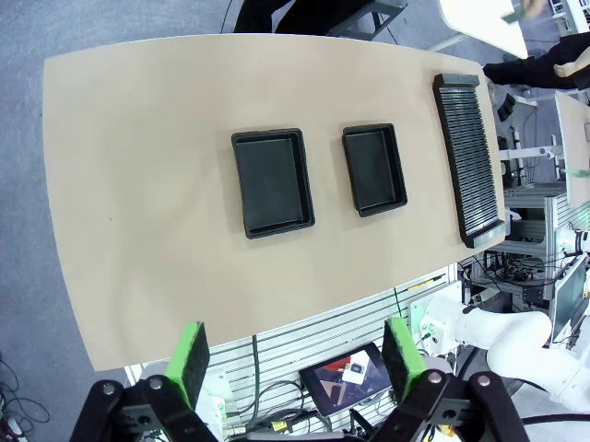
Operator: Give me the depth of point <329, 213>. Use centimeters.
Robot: Somewhere near 68.5 cm.
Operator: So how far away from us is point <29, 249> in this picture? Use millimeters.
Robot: It's roughly 1099 mm from the lens.
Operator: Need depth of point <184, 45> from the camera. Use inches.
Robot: The depth is 21.3 in.
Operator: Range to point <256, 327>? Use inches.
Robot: Somewhere near 25.1 in.
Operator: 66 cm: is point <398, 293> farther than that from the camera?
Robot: Yes.
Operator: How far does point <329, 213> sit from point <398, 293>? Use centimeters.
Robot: I get 42.2 cm.
